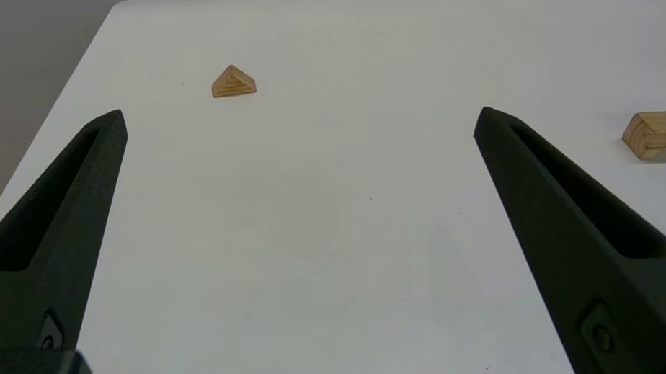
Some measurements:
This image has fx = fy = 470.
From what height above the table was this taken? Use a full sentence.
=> The lens's height over the table is 28.9 centimeters.
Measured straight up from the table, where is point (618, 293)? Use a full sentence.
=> Point (618, 293) is 22.0 centimeters above the table.
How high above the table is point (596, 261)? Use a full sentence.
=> Measured up from the table, point (596, 261) is at 22.0 centimeters.
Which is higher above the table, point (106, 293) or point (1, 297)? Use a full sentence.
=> The one that's higher is point (1, 297).
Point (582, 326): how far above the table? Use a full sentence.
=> Measured up from the table, point (582, 326) is at 20.8 centimeters.
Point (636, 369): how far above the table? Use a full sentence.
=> Relative to the table, the height of point (636, 369) is 21.5 centimeters.
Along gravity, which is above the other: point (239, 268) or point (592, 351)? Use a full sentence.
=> The one that's higher is point (592, 351).
